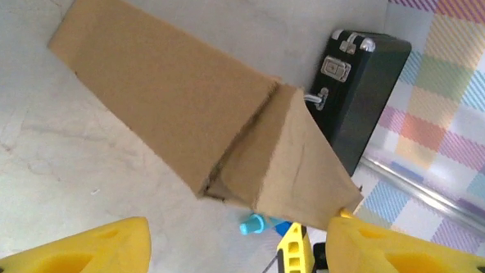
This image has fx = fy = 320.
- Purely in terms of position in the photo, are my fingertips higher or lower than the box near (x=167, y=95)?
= lower
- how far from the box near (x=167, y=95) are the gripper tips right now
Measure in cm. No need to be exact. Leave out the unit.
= 7
